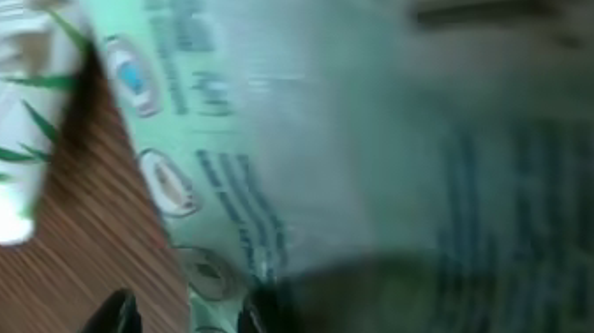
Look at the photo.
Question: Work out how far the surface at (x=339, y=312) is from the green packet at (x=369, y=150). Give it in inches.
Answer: Approx. 0.9 inches

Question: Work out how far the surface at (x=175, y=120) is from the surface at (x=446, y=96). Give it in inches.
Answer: Approx. 1.4 inches

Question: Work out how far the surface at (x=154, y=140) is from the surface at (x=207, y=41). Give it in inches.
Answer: Approx. 0.8 inches

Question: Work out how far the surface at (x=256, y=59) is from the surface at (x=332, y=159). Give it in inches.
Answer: Approx. 0.6 inches

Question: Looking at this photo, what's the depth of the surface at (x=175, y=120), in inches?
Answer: Approx. 3.2 inches

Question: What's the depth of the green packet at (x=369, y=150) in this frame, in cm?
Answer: Approx. 7.6 centimetres

